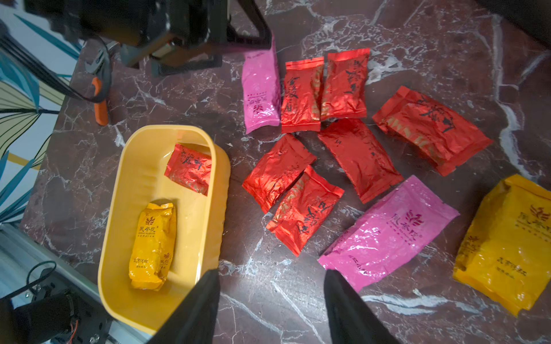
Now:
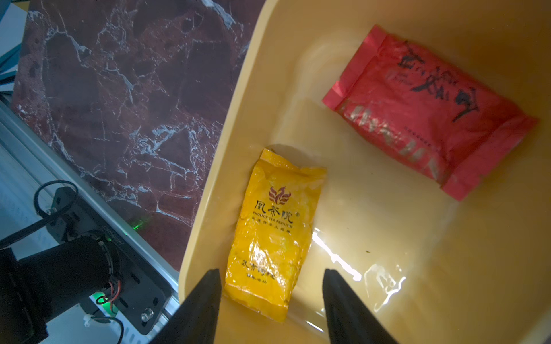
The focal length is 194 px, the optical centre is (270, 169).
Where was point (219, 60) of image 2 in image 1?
hidden
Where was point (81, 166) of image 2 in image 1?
[60, 250]
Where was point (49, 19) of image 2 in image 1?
[50, 171]
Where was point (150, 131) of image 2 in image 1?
[100, 214]
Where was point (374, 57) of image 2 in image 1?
[177, 154]
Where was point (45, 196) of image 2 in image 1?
[32, 279]
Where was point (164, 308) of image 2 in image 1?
[108, 333]
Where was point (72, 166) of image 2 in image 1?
[54, 252]
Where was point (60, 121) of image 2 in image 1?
[50, 226]
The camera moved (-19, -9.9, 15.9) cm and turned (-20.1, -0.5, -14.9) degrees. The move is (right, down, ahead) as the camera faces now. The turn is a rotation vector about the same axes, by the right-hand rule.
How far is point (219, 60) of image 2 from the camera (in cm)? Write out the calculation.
Match in image 1: hidden, so can't triangulate
Estimated depth ≈ 17.8 cm
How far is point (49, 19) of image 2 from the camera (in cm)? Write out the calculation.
Match in image 1: (50, 171)
Lens distortion: small, but non-square pixels can throw off triangulation
Estimated depth ≈ 23.8 cm
